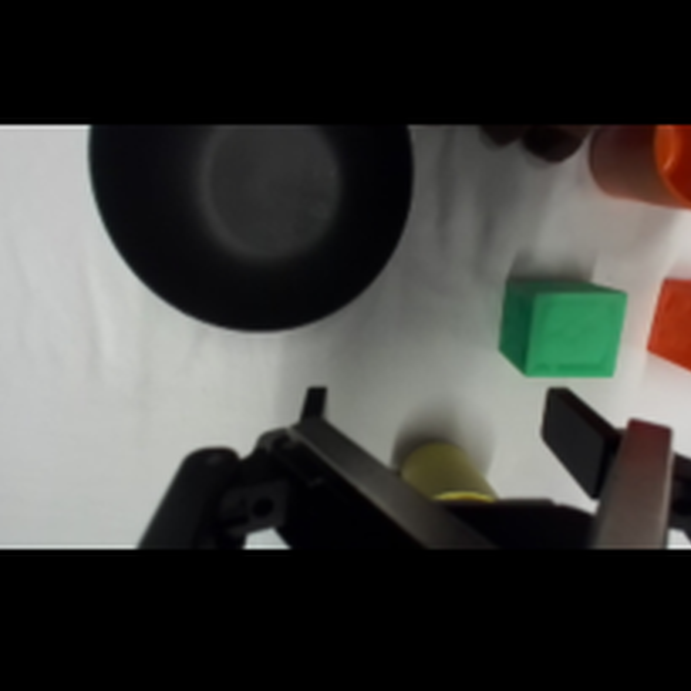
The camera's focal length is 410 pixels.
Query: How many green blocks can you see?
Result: I can see one green block.
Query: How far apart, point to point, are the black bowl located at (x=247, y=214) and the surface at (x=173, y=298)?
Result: 3.3 in.
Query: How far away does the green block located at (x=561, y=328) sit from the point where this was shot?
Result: 9.8 in.
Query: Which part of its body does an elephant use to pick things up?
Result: Its trunk
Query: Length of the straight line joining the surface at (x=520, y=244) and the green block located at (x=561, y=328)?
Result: 2.9 in.
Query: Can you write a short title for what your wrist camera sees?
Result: Bowl and colourful objects on white
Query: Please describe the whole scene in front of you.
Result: My dark gripper reaches in from the bottom over a white, cloth-like surface. A large black bowl sits at the upper left, with a green block to the right and red-orange objects along the right edge. A yellow rounded object is partly hidden behind my gripper, and some dark brown objects are at the top.
